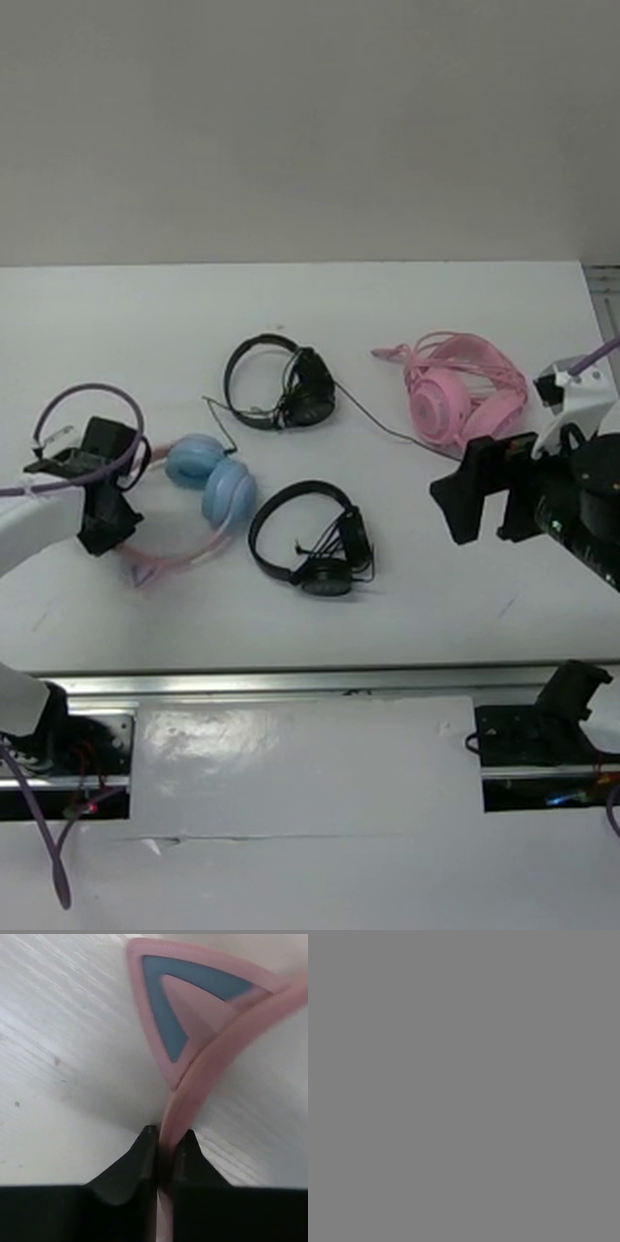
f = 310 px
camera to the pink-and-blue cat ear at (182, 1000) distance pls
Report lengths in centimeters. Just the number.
10.5

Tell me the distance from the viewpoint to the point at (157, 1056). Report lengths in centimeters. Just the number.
12.6

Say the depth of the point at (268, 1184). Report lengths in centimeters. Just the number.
15.6

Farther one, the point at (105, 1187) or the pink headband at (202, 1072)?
pink headband at (202, 1072)

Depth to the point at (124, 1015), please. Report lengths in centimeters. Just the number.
12.7

